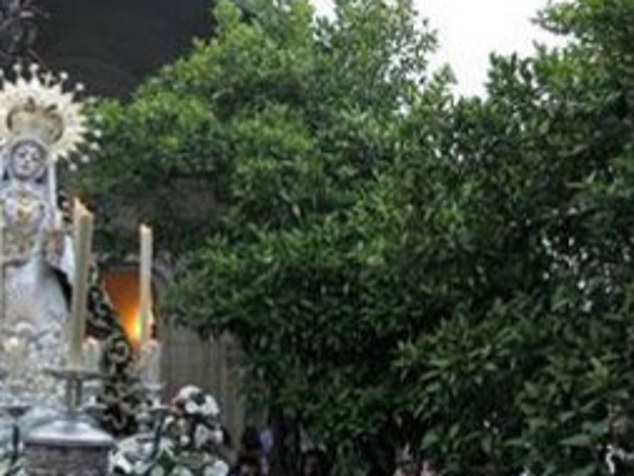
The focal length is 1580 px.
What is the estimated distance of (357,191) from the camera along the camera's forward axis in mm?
13339

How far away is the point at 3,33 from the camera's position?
14.2 meters

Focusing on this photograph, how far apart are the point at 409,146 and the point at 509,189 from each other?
1300 millimetres

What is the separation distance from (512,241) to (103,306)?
295 cm

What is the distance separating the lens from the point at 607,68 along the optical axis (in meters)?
8.79

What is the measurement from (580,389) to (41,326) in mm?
3811

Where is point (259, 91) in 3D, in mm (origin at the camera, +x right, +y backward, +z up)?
(-520, -14443, 1332)

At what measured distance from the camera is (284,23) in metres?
15.2

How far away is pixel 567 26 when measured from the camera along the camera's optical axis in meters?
9.27

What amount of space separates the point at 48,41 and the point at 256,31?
491cm

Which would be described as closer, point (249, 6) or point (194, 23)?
point (249, 6)

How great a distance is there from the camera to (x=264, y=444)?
16.5 metres

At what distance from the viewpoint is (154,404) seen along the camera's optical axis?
878 centimetres

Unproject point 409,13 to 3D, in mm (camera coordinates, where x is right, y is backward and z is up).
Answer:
(916, -15560, 2208)

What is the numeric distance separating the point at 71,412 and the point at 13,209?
23.0ft

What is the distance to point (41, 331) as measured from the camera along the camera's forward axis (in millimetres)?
10256

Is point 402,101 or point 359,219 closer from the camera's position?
point 359,219

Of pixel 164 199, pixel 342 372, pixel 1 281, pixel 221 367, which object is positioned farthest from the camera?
pixel 221 367

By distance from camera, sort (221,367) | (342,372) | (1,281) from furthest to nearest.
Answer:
(221,367) → (342,372) → (1,281)

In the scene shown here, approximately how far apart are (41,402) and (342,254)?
11.8 ft

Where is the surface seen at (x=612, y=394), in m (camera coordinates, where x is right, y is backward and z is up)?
(1.50, -7.94, -0.80)

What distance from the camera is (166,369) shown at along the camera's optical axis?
1858cm

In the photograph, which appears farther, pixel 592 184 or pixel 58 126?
pixel 58 126
